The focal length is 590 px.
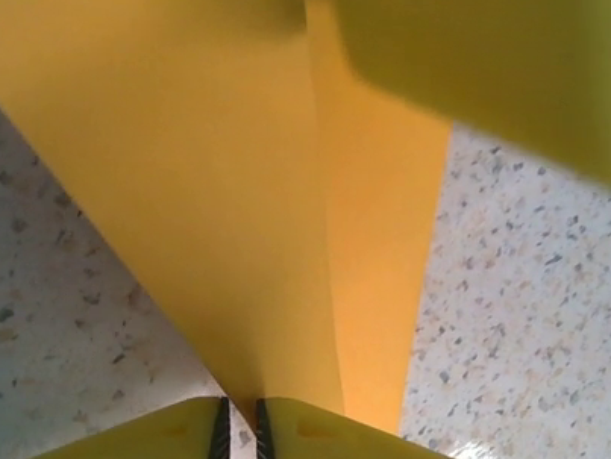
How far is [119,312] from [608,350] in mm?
133

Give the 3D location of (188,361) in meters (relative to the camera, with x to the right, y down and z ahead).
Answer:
(-0.023, 0.025, 0.113)

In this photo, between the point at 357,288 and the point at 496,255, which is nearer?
the point at 357,288

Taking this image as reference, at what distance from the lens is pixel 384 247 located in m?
0.12

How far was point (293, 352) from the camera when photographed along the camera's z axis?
104 millimetres

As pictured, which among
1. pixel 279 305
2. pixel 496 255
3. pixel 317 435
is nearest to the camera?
pixel 317 435

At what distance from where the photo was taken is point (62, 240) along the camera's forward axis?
100 mm

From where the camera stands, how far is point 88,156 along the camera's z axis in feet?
0.27

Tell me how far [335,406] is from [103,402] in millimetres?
44

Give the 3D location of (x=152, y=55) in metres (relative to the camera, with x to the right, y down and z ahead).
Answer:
(-0.021, -0.024, 0.080)

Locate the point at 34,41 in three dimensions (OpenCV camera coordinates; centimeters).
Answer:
(-3.7, -2.5, 7.5)

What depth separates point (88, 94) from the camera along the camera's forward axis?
79mm

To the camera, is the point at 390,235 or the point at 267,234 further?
the point at 390,235

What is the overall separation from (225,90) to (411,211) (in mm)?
49

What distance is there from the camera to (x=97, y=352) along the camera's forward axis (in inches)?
4.12

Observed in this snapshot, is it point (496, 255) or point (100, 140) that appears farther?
point (496, 255)

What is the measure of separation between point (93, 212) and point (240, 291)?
26mm

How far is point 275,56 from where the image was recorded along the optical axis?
0.284 feet

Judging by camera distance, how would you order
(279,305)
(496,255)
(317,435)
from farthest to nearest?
(496,255), (279,305), (317,435)

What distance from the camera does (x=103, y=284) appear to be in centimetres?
10.4

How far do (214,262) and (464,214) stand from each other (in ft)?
0.23

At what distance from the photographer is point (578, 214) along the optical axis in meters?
0.16
